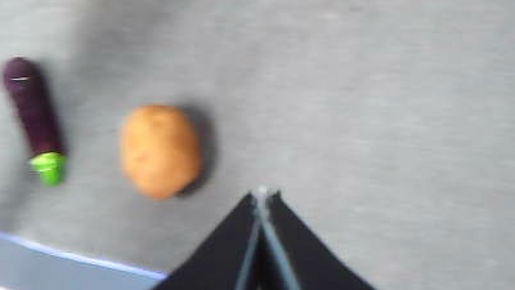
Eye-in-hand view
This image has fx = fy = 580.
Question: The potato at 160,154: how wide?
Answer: Probably around 6.9 cm.

